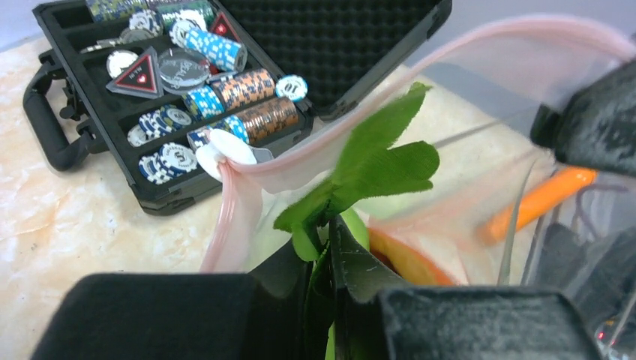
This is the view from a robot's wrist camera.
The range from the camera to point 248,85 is 38.2 cm.
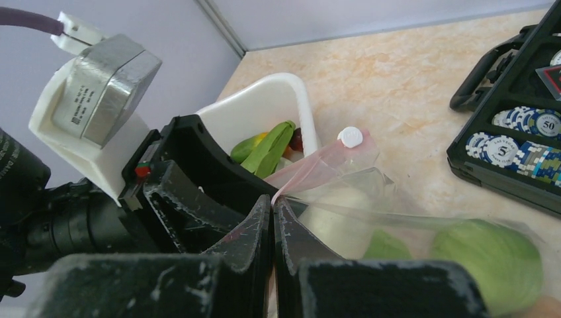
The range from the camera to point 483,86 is 43.4 cm.
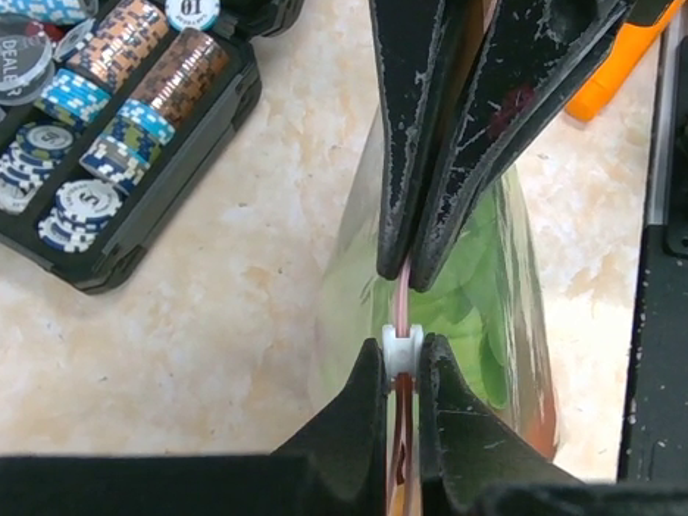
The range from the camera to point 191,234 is 48.4 cm.
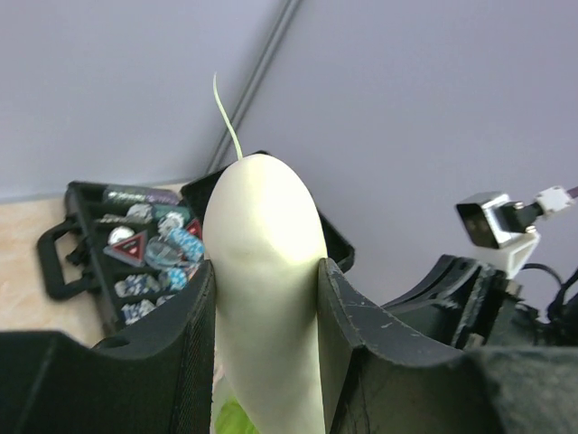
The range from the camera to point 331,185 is 87.8 cm.
